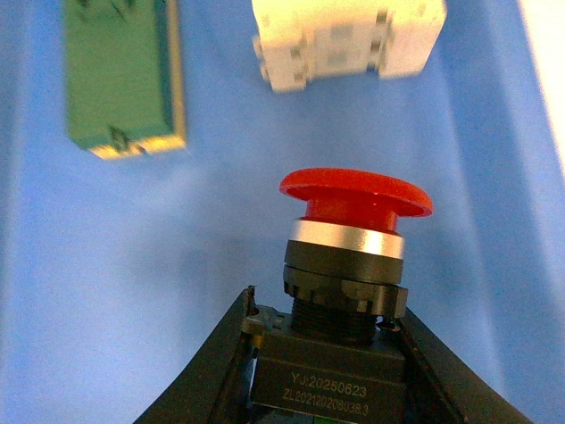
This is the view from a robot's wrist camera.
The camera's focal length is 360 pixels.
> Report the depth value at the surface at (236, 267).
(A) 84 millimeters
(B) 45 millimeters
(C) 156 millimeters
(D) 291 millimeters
C
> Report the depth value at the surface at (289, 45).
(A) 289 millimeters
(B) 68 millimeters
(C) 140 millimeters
C
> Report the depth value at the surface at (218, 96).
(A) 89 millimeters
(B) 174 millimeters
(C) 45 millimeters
B
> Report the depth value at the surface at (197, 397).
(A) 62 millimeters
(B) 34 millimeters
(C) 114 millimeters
A
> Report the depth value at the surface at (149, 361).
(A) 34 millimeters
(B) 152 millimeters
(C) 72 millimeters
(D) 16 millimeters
B
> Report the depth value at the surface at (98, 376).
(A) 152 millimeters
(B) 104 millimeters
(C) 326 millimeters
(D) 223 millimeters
A
